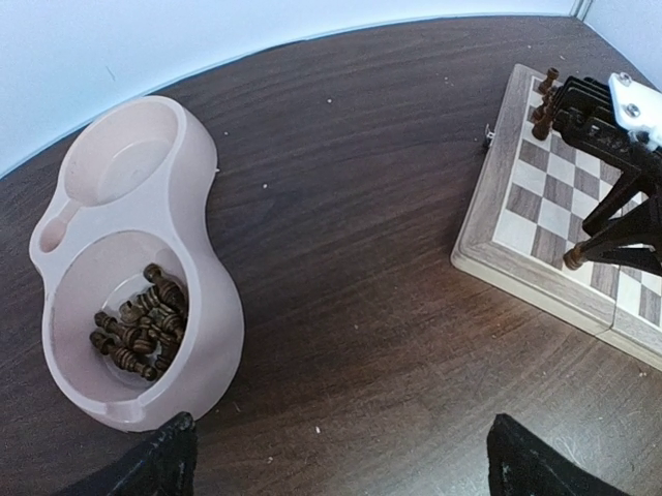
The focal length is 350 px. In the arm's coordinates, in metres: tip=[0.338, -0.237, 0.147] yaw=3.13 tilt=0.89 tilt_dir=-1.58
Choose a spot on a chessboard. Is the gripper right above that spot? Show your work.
Chessboard: pixel (536, 191)
Going straight down, the gripper lands at: (343, 427)
Error right in the image: about 0.165 m
Error up in the image: about 0.175 m
Image right, in the arm's axes = (cos(yaw), sin(yaw)) = (cos(3.13), sin(3.13)) = (-1.000, 0.012)
Image up, in the arm's axes = (-sin(yaw), cos(yaw)) = (-0.012, -1.000)
Move = error right * image right + error up * image up = 0.165 * (-1.000, 0.012) + 0.175 * (-0.012, -1.000) = (-0.167, -0.173) m
Target = tip + move = (0.338, -0.237) + (-0.167, -0.173) = (0.171, -0.410) m
Length of the move = sqrt((-0.167)^2 + (-0.173)^2) = 0.240 m
Lined up (within 0.02 m)? 0.240 >= 0.02, so no
